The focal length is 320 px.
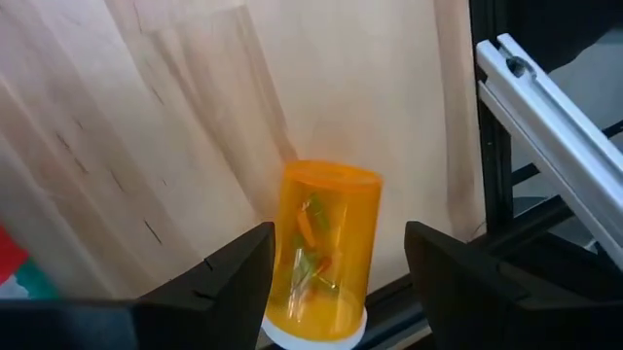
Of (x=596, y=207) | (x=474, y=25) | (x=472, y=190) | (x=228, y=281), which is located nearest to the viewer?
(x=228, y=281)

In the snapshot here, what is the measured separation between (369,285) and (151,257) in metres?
0.112

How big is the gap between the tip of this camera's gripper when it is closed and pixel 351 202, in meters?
0.013

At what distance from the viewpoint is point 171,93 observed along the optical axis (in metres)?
0.113

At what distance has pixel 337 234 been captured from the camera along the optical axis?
119 millimetres

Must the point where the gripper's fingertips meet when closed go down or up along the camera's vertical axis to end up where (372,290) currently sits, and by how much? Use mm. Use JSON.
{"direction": "down", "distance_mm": 44}

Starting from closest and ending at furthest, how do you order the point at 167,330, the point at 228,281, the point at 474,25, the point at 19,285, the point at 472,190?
the point at 167,330 < the point at 228,281 < the point at 19,285 < the point at 474,25 < the point at 472,190

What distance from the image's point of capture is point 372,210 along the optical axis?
4.93 inches

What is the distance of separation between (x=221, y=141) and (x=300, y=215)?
0.139ft

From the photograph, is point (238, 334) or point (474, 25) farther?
point (474, 25)

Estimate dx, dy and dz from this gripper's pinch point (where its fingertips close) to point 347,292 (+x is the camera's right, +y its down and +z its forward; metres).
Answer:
(0.003, 0.027, 0.018)

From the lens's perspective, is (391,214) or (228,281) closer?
(228,281)

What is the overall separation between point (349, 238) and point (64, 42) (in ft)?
0.380

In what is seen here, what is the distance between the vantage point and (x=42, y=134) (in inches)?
4.08

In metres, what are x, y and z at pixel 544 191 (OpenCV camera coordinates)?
(0.138, 0.008, 0.187)

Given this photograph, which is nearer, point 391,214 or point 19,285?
point 19,285

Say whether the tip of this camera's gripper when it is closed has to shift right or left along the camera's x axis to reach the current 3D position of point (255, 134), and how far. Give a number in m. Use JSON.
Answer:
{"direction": "left", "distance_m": 0.034}

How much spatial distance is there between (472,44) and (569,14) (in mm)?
62

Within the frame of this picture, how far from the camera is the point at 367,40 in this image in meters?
0.131

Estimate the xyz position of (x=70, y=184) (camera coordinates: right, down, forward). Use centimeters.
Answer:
(-8.7, 0.2, 11.1)

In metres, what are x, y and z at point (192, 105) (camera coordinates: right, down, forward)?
(-0.045, -0.027, 0.116)

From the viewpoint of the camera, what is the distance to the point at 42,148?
0.344ft

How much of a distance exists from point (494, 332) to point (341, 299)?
0.235 ft

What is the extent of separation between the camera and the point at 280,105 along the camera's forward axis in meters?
0.127

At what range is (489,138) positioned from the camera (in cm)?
16.7

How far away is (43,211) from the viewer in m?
0.110

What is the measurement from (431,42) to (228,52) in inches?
3.54
